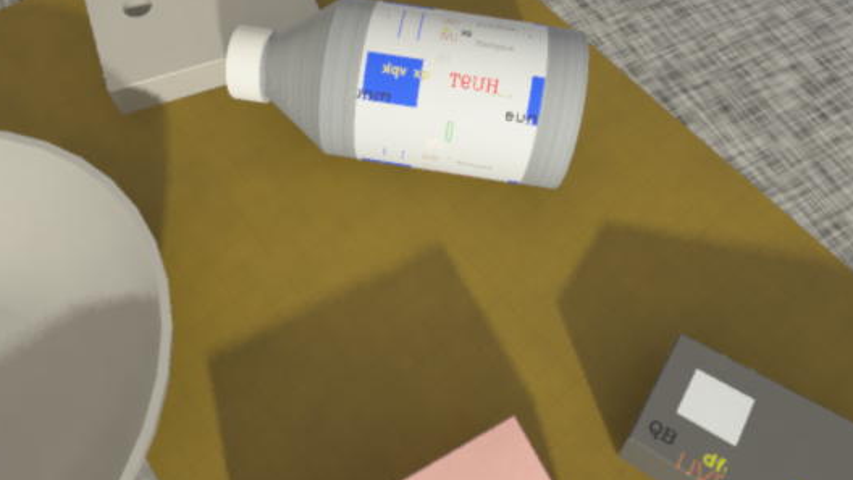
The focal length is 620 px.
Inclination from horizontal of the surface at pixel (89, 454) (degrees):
31 deg
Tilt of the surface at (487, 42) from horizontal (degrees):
2 deg
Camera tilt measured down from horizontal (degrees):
66 deg
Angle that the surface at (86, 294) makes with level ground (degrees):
30 deg
